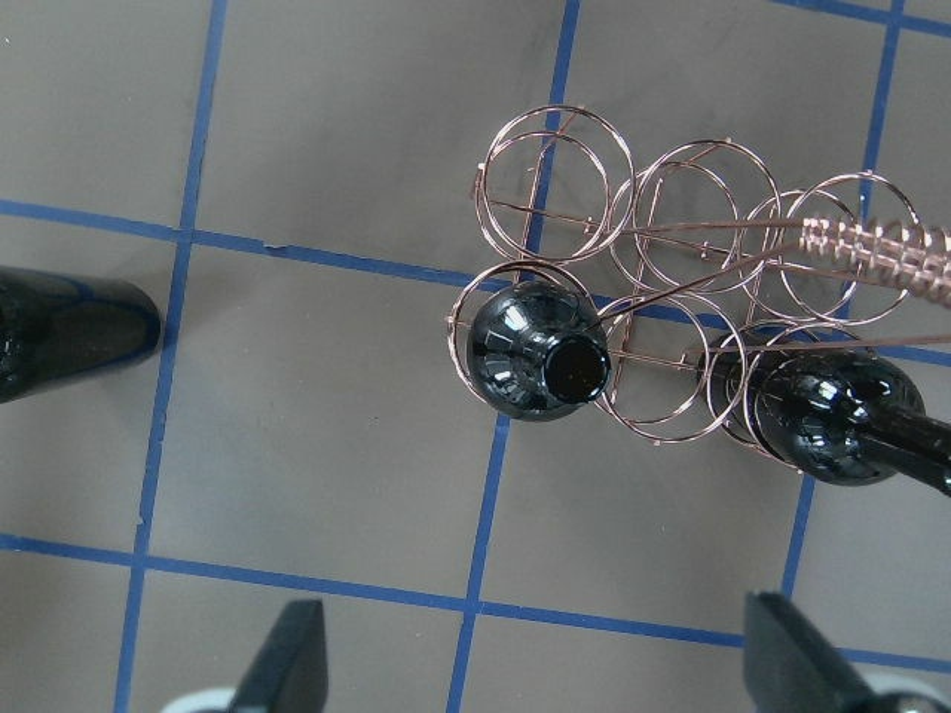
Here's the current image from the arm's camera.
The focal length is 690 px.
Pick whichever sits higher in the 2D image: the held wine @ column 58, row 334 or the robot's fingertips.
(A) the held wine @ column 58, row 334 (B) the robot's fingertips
(A)
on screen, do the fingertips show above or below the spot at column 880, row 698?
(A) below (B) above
(B)
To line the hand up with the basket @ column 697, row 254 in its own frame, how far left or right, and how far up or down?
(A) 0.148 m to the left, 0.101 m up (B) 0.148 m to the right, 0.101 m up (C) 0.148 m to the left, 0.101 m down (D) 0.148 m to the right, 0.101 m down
(B)
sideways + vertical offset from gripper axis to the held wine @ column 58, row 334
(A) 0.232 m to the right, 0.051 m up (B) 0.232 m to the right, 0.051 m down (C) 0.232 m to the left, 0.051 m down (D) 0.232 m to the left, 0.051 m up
(D)
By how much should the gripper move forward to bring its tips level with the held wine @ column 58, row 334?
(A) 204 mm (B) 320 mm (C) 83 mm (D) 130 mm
(A)
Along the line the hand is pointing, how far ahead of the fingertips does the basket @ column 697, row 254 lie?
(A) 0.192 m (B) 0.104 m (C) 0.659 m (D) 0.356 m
(D)
